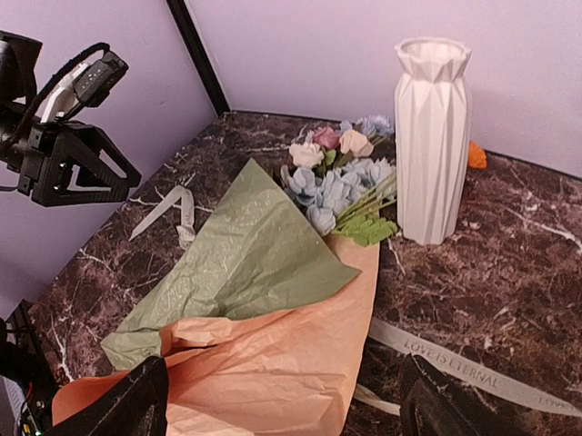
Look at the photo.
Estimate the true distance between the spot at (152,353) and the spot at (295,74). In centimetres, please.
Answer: approximately 58.8 centimetres
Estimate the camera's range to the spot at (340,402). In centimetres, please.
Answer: approximately 26.1 centimetres
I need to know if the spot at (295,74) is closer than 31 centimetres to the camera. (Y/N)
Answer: N
